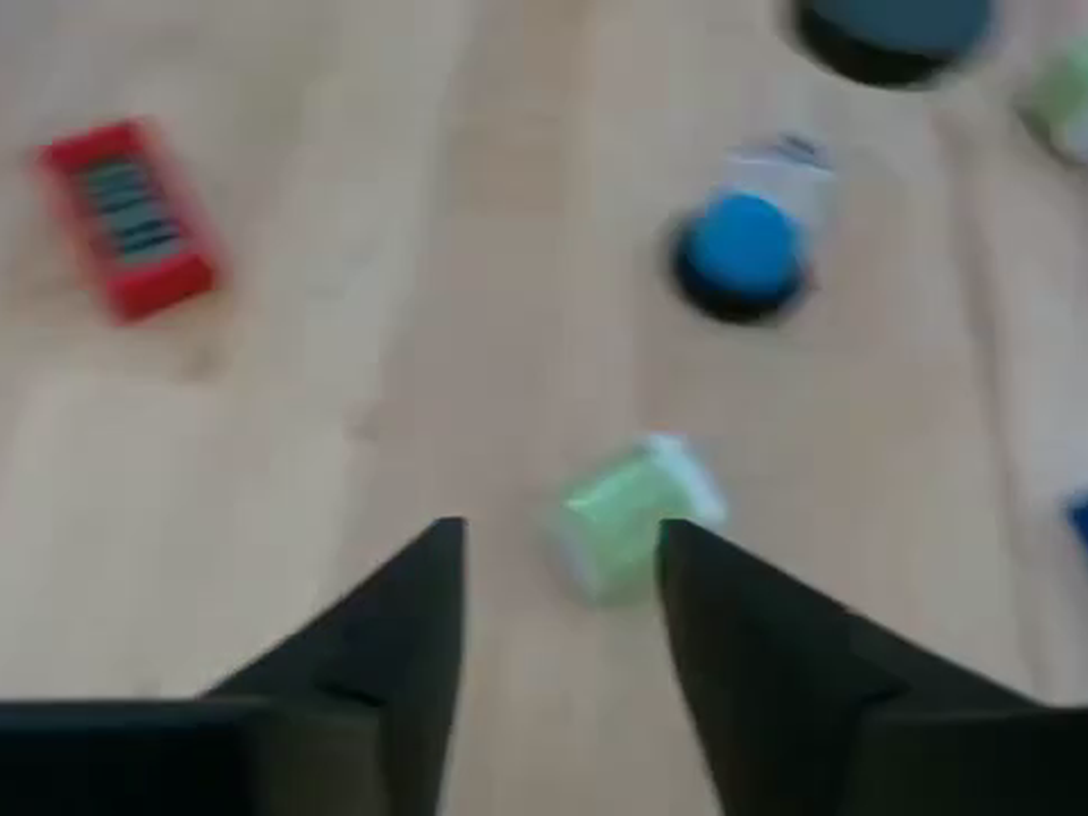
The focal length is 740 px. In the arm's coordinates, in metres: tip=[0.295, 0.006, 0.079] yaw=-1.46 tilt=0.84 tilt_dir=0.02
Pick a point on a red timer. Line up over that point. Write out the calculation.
Red timer: pixel (112, 180)
Where the gripper would land: (502, 647)
Gap right in the image ~ -0.118 m
Gap up in the image ~ 0.131 m
Image right, in the arm's axes = (cos(yaw), sin(yaw)) = (cos(-1.46), sin(-1.46)) = (0.111, -0.994)
Image up, in the arm's axes = (-sin(yaw), cos(yaw)) = (0.994, 0.111)
Move = gap right * image right + gap up * image up = -0.118 * (0.111, -0.994) + 0.131 * (0.994, 0.111) = (0.117, 0.132) m
Target = tip + move = (0.295, 0.006) + (0.117, 0.132) = (0.412, 0.138) m
Length of the move = sqrt(0.117**2 + 0.132**2) = 0.176 m
Already lined up (within 0.02 m)? 0.176 >= 0.02, so no
